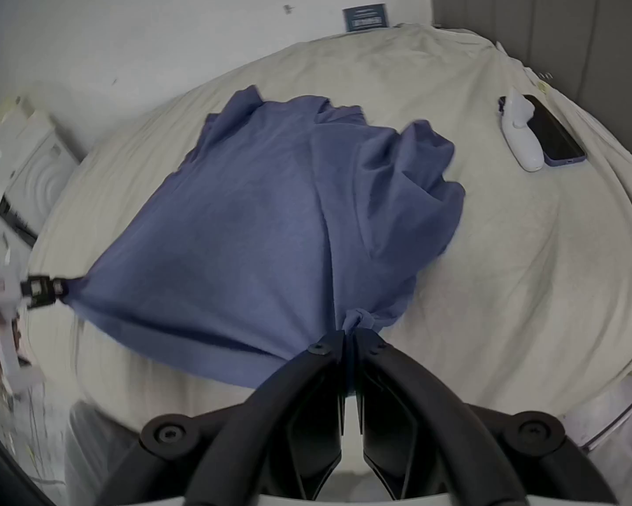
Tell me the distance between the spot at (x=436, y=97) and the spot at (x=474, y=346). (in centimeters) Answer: About 36.9 cm.
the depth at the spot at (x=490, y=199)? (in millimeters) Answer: About 217 mm.
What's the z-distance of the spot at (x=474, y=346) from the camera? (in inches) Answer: About 6.6 in.
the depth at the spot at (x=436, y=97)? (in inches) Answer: About 12.4 in.
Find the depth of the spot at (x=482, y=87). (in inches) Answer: About 11.7 in.
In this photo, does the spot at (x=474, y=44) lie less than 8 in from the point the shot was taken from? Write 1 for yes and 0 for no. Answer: 0
